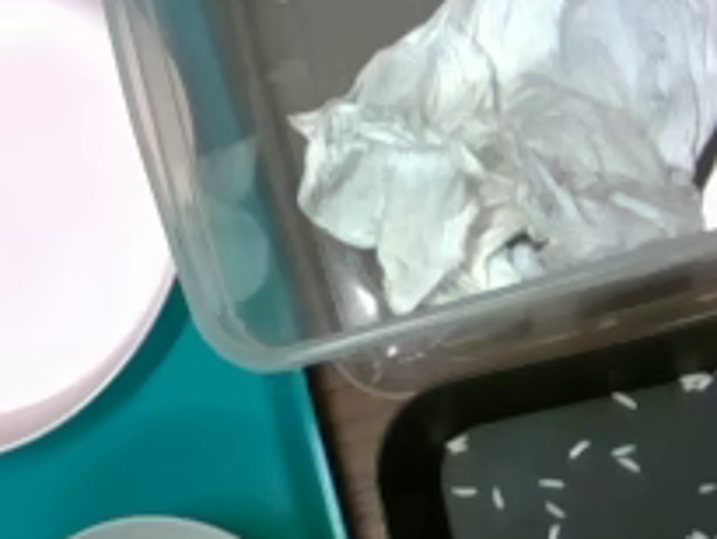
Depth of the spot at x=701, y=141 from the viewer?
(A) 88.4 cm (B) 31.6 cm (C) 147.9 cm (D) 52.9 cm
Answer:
B
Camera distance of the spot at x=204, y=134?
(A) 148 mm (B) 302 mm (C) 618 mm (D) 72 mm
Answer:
B
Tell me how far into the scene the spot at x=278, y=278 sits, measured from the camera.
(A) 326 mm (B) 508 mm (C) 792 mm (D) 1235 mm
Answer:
A
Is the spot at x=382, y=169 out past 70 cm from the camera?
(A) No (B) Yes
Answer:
A
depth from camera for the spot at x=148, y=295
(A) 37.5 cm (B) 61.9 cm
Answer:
A
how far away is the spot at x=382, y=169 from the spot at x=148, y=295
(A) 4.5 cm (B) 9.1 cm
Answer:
B
